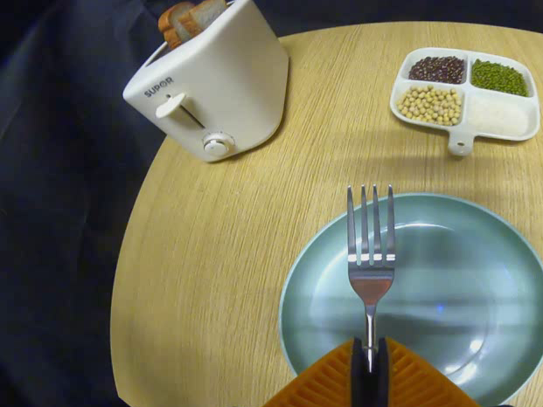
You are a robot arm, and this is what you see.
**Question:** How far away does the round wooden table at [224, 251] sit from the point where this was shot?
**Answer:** 31.0cm

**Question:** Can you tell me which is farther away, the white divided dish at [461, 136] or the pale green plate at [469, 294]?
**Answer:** The white divided dish

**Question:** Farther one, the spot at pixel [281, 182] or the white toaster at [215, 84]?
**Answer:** The spot at pixel [281, 182]

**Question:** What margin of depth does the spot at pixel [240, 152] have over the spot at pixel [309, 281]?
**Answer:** 12.8cm

